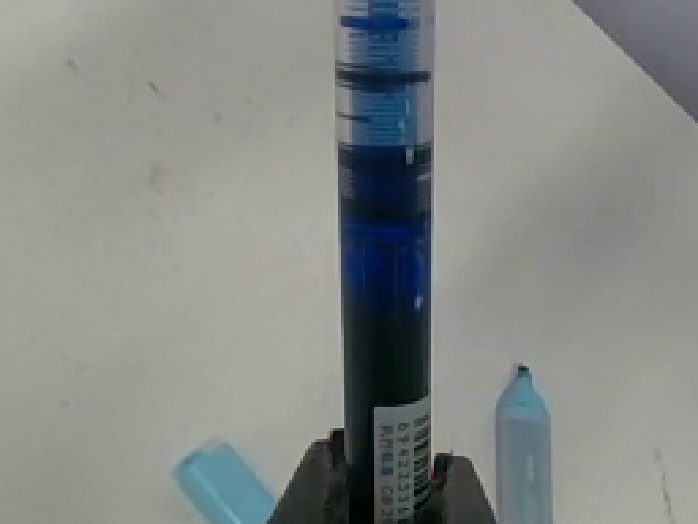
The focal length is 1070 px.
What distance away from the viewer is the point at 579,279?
543 mm

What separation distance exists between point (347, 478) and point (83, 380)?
31.5cm

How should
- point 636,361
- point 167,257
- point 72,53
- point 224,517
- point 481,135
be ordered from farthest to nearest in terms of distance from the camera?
point 481,135
point 636,361
point 72,53
point 167,257
point 224,517

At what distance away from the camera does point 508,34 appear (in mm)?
613

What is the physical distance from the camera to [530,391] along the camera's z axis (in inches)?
19.11

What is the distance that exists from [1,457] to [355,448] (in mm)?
305

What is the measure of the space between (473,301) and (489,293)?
0.01 meters

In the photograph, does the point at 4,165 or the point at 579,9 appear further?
the point at 579,9

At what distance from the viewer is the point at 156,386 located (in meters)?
0.43

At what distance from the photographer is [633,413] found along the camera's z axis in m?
0.51

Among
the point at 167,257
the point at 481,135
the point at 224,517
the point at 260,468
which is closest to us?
the point at 224,517

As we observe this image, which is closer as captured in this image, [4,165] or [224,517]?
[224,517]

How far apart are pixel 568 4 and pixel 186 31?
0.25 metres

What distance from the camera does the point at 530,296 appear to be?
0.53 m

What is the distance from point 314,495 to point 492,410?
37.2cm

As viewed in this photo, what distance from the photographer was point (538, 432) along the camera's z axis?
1.556 feet

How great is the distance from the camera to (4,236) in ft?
1.43

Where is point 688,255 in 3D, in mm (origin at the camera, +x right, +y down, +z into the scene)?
(189, -4, 583)

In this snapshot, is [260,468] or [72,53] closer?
[260,468]

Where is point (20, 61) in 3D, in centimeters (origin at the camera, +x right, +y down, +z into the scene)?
(-14.0, -8.5, 48.2)

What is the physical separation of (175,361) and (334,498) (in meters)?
0.33

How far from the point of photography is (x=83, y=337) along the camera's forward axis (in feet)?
1.41

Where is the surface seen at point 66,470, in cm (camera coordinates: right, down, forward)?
(-10.4, 7.8, 40.0)
